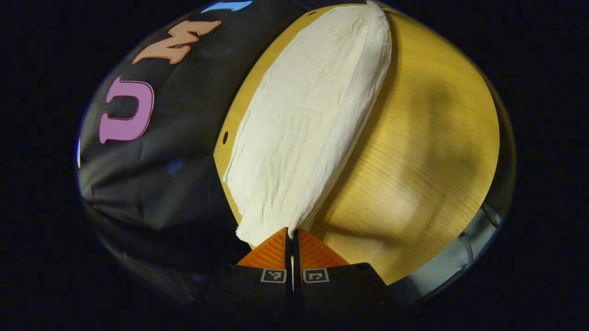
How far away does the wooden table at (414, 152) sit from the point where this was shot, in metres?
0.10 m or so.
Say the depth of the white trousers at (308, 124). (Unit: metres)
0.19 m from the camera.
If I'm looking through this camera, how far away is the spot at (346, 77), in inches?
6 in or so.
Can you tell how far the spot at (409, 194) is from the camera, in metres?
Around 0.10 m.
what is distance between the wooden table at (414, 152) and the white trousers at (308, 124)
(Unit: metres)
roughly 0.14 m
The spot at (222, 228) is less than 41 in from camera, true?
Yes
